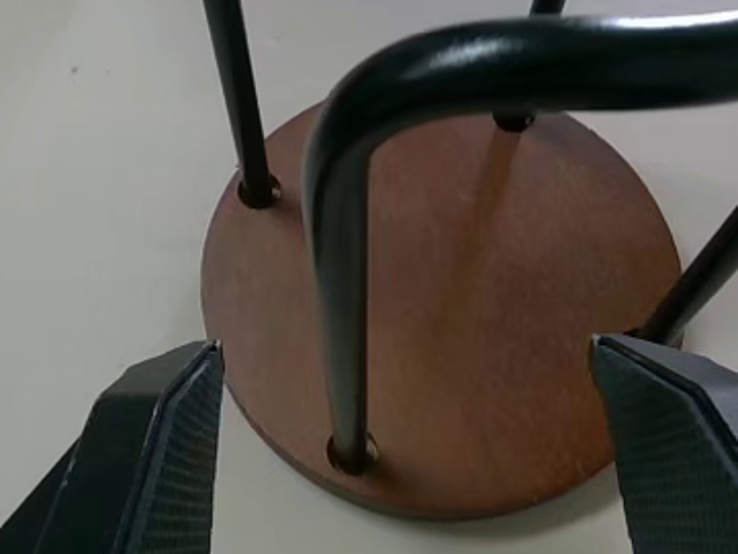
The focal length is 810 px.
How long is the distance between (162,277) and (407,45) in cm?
12.3

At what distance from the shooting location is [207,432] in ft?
0.302

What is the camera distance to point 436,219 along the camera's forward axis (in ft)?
0.587

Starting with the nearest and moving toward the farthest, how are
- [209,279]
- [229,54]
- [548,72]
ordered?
[548,72] < [229,54] < [209,279]

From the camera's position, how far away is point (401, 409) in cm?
15.9

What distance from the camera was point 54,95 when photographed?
7.68 inches

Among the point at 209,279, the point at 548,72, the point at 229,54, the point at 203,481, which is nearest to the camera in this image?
the point at 548,72

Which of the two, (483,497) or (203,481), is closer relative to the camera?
(203,481)

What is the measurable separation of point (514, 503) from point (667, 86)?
4.21 inches

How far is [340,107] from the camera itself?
68mm

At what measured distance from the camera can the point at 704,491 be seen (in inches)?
2.93

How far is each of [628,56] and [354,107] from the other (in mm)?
21

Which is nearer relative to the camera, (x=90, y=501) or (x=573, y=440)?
(x=90, y=501)

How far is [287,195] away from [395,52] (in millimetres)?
121

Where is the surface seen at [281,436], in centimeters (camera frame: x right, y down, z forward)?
(-1.7, 3.1, 15.6)

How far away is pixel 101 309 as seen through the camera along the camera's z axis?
17.0cm

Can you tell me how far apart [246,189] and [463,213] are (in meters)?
0.048

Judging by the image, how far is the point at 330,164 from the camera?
0.071m

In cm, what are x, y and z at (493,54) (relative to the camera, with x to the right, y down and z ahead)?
(0.9, -1.7, 6.2)

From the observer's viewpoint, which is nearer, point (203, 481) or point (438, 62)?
point (438, 62)

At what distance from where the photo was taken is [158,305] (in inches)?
6.78

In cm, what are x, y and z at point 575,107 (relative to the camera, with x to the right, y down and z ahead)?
(1.6, -1.3, 6.4)

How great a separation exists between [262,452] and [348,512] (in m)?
0.021
